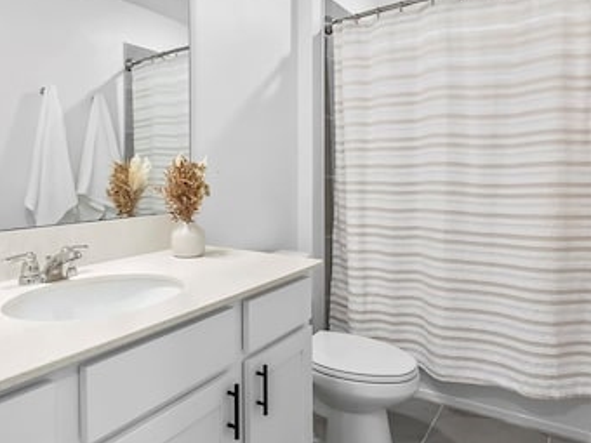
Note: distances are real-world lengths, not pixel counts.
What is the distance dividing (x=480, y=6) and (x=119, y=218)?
69.0 inches

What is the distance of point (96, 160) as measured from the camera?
1.42 metres

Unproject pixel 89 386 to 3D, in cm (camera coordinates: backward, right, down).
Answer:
(-75, -35, 28)

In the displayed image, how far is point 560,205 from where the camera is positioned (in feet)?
6.44

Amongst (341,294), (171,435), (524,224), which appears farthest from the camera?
(341,294)

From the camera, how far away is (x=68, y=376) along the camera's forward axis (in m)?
0.73

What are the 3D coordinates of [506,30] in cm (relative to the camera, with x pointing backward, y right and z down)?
(-202, 88, -81)

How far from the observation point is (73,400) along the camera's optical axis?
742 millimetres

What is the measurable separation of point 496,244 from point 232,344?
4.74 ft

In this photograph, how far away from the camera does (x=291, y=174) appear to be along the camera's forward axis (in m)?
2.43

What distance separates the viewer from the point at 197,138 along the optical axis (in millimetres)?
1784

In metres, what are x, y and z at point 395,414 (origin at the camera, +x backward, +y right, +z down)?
(-2.29, 0.47, 0.93)

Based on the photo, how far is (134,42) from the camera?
152 centimetres

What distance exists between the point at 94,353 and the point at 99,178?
845mm

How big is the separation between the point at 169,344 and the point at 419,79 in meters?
1.76

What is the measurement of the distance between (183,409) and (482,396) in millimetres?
1806

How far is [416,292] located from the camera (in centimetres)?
229

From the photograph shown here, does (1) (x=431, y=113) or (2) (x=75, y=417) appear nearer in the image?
(2) (x=75, y=417)

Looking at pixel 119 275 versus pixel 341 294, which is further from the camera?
pixel 341 294

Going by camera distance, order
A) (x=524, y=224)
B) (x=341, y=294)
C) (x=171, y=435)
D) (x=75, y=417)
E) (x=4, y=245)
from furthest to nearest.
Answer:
1. (x=341, y=294)
2. (x=524, y=224)
3. (x=4, y=245)
4. (x=171, y=435)
5. (x=75, y=417)

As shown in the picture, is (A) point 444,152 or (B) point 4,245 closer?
(B) point 4,245

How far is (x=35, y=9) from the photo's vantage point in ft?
4.00

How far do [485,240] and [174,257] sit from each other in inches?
54.1
